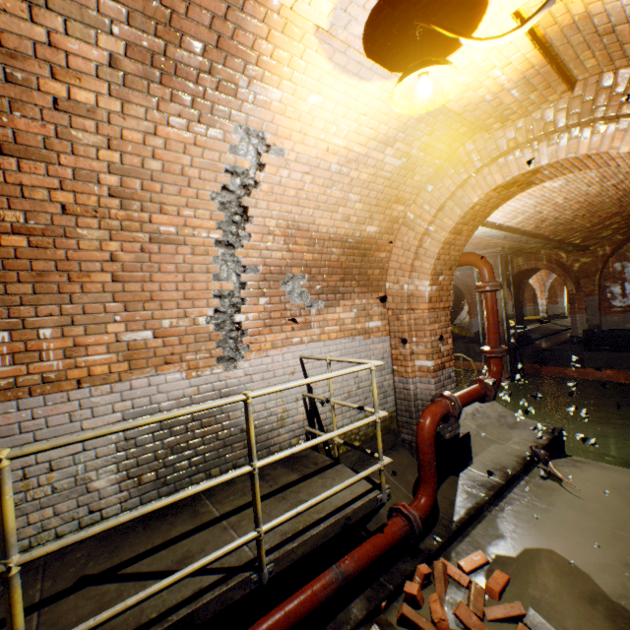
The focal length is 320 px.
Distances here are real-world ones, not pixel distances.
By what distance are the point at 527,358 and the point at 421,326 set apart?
1355 centimetres

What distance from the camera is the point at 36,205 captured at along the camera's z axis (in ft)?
7.89

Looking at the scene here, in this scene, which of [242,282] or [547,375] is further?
[547,375]

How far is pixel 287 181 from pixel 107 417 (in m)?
2.93

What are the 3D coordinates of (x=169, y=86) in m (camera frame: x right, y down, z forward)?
(-1.08, -1.71, 2.35)

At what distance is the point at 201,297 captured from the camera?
3.39 metres

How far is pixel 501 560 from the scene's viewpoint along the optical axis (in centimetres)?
331

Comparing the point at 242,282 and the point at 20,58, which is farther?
the point at 242,282

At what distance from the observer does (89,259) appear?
2.73 m

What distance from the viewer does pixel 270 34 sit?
2281mm

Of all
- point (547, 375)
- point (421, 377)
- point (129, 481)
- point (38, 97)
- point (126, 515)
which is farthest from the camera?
point (547, 375)

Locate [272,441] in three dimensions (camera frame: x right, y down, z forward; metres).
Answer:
(-0.53, 1.57, 3.91)

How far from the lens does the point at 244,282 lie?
3668mm

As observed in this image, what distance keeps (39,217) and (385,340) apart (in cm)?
452

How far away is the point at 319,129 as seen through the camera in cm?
314

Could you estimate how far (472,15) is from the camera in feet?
7.26

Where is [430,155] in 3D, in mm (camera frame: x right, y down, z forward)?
(1495, -2067, 4070)

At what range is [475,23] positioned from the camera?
2277mm

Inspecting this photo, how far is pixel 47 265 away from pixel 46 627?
2462 millimetres

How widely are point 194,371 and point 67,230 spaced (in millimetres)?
1684

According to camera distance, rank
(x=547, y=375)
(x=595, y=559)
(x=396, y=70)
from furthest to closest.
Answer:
(x=547, y=375), (x=595, y=559), (x=396, y=70)

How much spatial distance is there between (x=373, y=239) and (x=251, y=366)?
102 inches

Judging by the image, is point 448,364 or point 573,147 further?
point 448,364
